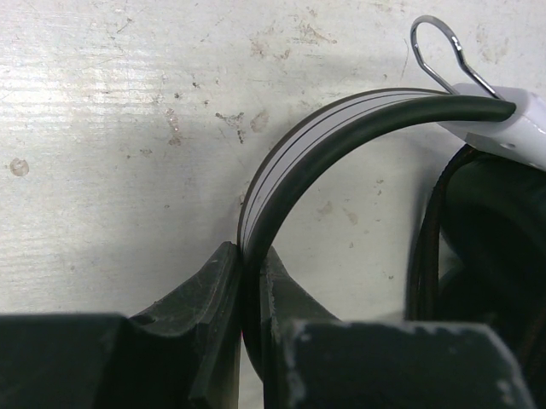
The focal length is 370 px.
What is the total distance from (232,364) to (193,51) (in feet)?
0.41

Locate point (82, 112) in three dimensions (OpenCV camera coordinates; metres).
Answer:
(-0.076, -0.036, 0.144)

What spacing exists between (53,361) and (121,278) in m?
0.14

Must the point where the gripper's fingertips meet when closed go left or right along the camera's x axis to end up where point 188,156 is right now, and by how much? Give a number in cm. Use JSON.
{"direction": "left", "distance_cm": 2.8}

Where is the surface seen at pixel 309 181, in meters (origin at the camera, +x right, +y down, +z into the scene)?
(0.011, -0.007, 0.113)

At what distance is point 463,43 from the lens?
0.20 metres

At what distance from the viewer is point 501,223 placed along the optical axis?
157 mm

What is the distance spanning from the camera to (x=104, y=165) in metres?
0.15

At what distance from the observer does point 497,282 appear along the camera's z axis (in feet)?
0.54

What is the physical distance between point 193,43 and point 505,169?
13.7 cm

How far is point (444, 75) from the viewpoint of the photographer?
19.9 cm

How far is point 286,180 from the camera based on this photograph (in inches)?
4.46

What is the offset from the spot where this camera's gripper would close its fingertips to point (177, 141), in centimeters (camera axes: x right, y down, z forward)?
(-3.2, -4.6, 1.0)

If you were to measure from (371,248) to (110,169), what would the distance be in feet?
0.45

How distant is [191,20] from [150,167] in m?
0.06

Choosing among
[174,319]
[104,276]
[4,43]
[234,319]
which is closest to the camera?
[174,319]

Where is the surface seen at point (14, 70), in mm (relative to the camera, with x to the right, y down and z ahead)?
(-96, -50, 134)

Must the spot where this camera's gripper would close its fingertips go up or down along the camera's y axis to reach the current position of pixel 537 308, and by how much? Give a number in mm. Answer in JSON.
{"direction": "down", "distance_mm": 19}

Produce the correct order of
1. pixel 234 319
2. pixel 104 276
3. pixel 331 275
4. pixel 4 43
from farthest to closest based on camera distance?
pixel 331 275, pixel 104 276, pixel 4 43, pixel 234 319

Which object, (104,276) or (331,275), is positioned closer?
(104,276)

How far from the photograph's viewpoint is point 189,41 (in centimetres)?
15.3

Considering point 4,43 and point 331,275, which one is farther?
point 331,275

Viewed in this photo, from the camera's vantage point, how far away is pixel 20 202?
0.14 meters

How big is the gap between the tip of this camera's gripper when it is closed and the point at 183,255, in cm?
3.8

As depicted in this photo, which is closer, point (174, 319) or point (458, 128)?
point (174, 319)

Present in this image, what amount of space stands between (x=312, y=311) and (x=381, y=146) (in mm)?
134

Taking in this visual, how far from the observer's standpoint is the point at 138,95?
5.92 inches
